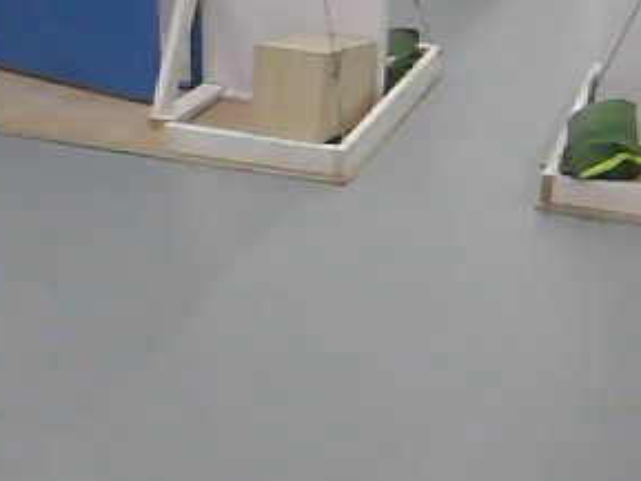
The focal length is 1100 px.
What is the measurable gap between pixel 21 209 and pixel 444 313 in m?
1.12

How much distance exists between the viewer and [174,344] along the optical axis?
2132 millimetres

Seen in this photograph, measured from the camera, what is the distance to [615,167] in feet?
9.05

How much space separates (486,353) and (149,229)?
92.4cm

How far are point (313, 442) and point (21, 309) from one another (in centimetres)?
75.7

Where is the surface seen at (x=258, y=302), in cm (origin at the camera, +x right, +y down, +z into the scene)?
(-13.0, 13.2, 230.4)

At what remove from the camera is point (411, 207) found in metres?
2.80

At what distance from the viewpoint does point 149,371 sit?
203.6 cm

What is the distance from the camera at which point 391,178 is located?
9.758ft

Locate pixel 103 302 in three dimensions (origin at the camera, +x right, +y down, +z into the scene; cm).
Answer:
(-45.2, 13.1, 229.1)

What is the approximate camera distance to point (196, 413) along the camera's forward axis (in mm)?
1914

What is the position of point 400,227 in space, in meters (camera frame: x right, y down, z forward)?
(0.194, -0.030, 2.682)

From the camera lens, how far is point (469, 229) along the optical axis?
8.779ft

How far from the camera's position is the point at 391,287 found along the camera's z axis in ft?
7.82

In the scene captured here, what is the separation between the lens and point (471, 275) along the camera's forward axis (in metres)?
2.44
